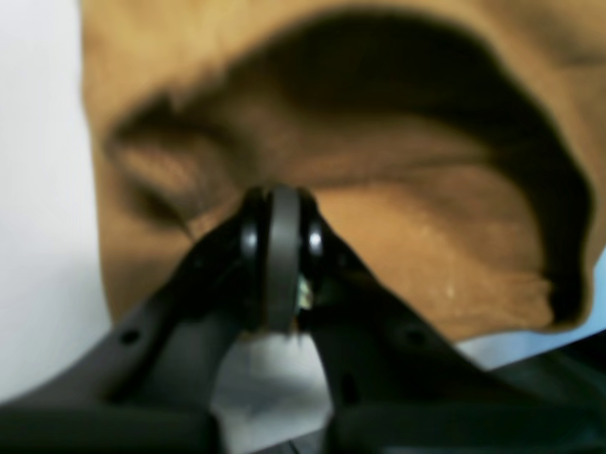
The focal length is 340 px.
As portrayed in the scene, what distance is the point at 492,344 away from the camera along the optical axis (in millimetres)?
256

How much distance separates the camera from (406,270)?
0.181 meters

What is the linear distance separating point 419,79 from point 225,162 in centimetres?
8.7

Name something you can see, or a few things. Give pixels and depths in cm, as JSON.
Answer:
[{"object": "T-shirt", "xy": [401, 221], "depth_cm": 17.5}]

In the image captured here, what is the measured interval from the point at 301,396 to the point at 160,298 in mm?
147

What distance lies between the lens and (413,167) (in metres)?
0.163

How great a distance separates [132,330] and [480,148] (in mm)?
174

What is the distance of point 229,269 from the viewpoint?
0.088 m

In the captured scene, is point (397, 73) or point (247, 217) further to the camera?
point (397, 73)

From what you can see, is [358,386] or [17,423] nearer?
[17,423]

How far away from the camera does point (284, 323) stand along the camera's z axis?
102mm

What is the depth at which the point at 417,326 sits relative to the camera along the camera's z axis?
0.069 m

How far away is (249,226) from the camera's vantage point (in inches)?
3.77

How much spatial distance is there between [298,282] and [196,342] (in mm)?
37

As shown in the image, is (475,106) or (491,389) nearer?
(491,389)

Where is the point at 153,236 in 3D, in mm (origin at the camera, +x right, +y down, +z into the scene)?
(-59, 4, 132)

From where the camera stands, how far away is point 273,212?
0.099 meters

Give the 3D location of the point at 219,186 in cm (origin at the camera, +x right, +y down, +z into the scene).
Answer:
(-3.4, -1.6, 13.5)
